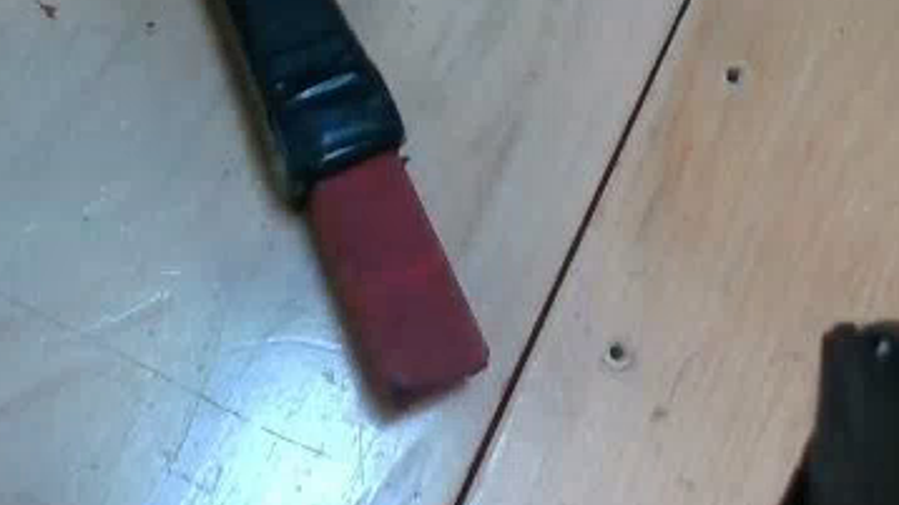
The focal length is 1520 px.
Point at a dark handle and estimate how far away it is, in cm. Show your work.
Pixel: (335, 119)
Opposite edges: (237, 42), (335, 3)
Size in pixels = √((335 − 237)² + (42 − 3)²) = 105 px
Real size ≈ 2.2 cm
Distance = focal length × real size ÷ size in pixels = 1520 × 2.2 ÷ 105 = 31.8 cm
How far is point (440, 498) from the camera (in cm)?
30.4
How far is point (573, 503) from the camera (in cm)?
30.6
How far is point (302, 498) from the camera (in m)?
0.301
